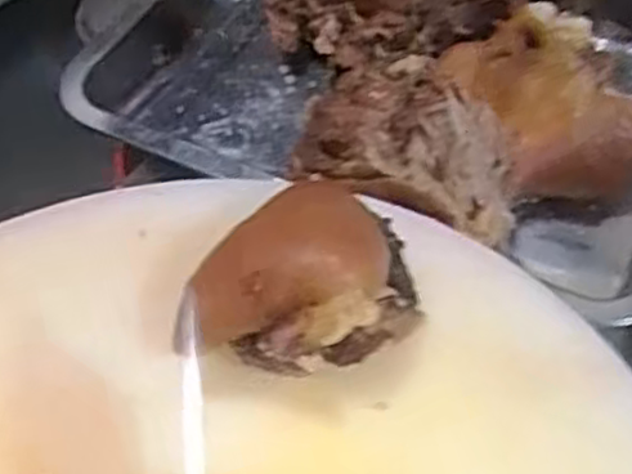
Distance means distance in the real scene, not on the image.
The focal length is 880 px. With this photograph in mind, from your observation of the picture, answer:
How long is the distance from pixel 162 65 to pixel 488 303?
30.1 cm

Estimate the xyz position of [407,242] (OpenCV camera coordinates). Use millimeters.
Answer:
(38, 2, 363)

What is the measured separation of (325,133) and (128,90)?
14.9 cm

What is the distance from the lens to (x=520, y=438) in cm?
31.4

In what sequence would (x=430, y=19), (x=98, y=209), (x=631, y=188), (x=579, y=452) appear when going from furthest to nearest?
(x=430, y=19), (x=631, y=188), (x=98, y=209), (x=579, y=452)

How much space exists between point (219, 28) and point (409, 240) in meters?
0.286

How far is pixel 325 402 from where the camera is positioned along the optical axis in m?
0.334

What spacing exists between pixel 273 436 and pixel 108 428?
6.3 cm

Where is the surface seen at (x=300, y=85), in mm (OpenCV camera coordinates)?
(-9, -95, 562)

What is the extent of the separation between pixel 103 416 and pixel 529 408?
16.2cm

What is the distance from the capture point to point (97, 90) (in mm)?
511

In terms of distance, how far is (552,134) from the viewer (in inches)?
18.21

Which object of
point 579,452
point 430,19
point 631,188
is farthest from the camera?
point 430,19

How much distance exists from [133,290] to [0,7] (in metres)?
1.885

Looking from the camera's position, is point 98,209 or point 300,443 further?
point 98,209

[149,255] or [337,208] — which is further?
[149,255]

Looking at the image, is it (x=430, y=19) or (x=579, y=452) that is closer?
(x=579, y=452)

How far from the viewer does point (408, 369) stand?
33.9 centimetres

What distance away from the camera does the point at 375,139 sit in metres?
0.439

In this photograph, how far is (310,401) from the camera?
1.102 ft

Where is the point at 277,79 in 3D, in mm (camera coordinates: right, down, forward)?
(-24, -101, 570)

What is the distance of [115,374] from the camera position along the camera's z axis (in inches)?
13.75

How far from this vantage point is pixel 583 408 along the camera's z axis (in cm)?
31.8
